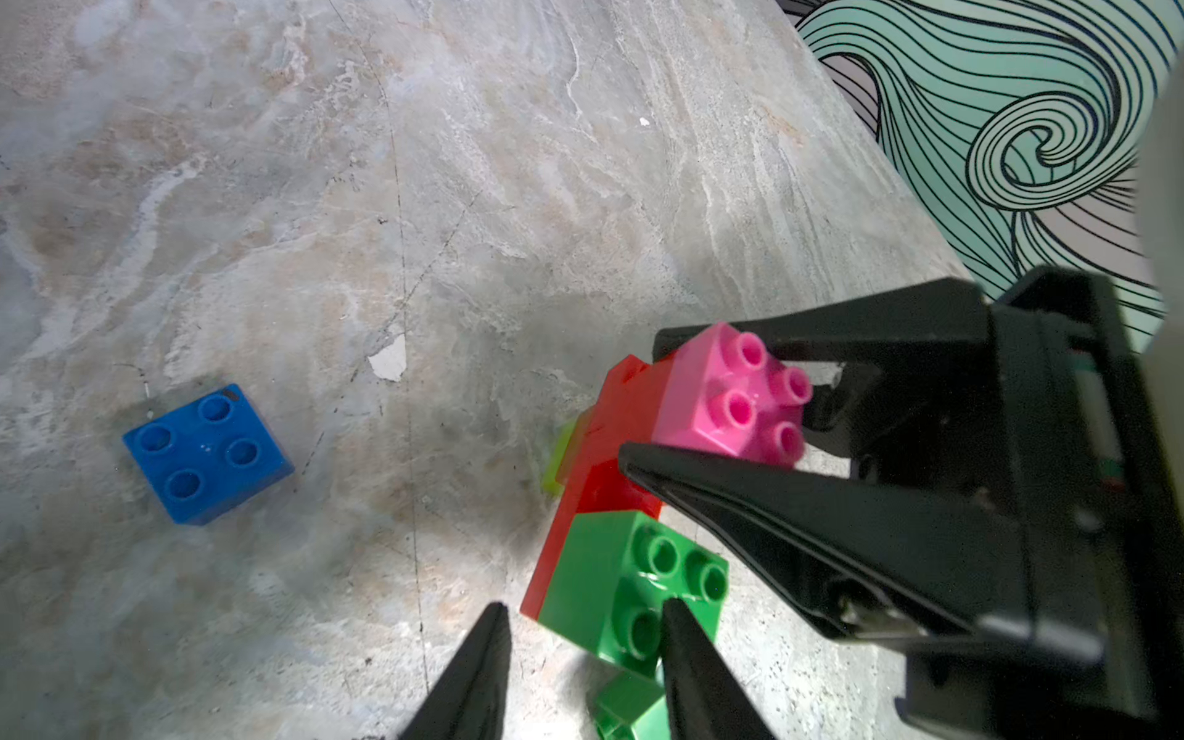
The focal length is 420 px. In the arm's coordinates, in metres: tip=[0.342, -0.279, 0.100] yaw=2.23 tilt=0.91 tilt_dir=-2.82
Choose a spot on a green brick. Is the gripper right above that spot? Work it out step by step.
Green brick: pixel (627, 578)
Going straight down, the gripper lands at: (572, 608)
Gap right in the picture ≈ 0.009 m
Gap up in the picture ≈ 0.007 m
Picture right, in the arm's axes = (cos(yaw), sin(yaw)) = (cos(2.23), sin(2.23)) = (-0.612, 0.790)
Picture up, in the arm's axes = (-sin(yaw), cos(yaw)) = (-0.790, -0.612)
Move = gap right * picture right + gap up * picture up = 0.009 * (-0.612, 0.790) + 0.007 * (-0.790, -0.612) = (-0.011, 0.003) m
Target = tip + move = (0.342, -0.279) + (-0.011, 0.003) = (0.331, -0.276) m
Distance to move = sqrt((-0.011)^2 + 0.003^2) = 0.011 m
Lined up (within 0.02 m)? 0.011 < 0.02, so yes
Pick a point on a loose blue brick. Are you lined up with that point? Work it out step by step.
Loose blue brick: pixel (205, 451)
Going straight down, the gripper lands at: (572, 608)
Gap right in the picture ≈ -0.104 m
Gap up in the picture ≈ 0.041 m
Picture right, in the arm's axes = (cos(yaw), sin(yaw)) = (cos(2.23), sin(2.23)) = (-0.612, 0.790)
Picture up, in the arm's axes = (-sin(yaw), cos(yaw)) = (-0.790, -0.612)
Move = gap right * picture right + gap up * picture up = -0.104 * (-0.612, 0.790) + 0.041 * (-0.790, -0.612) = (0.031, -0.107) m
Target = tip + move = (0.342, -0.279) + (0.031, -0.107) = (0.373, -0.386) m
Distance to move = sqrt(0.031^2 + (-0.107)^2) = 0.111 m
Lined up (within 0.02 m)? 0.111 >= 0.02, so no
